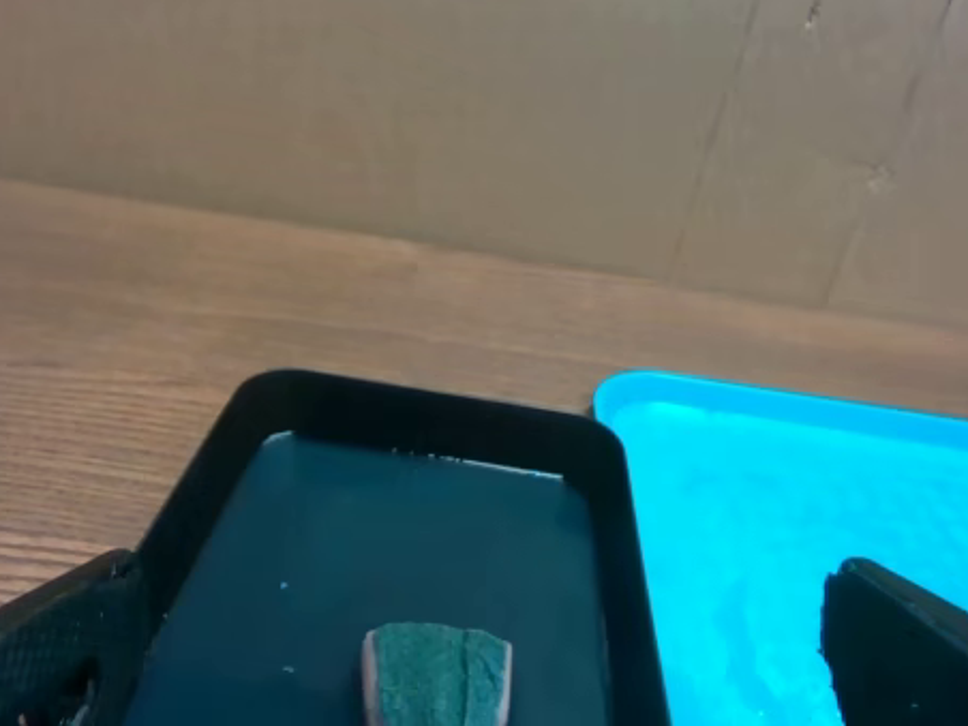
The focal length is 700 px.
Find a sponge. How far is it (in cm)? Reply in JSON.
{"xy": [435, 669], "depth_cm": 23.6}
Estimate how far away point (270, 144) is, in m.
0.591
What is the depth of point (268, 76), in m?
0.565
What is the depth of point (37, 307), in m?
0.437
